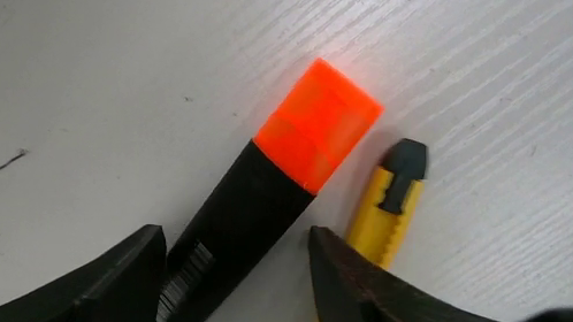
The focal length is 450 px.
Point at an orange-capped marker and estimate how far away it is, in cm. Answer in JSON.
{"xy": [284, 167], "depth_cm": 13.3}
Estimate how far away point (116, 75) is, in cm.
15.2
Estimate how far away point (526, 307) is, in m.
0.149
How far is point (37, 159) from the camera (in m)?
0.162
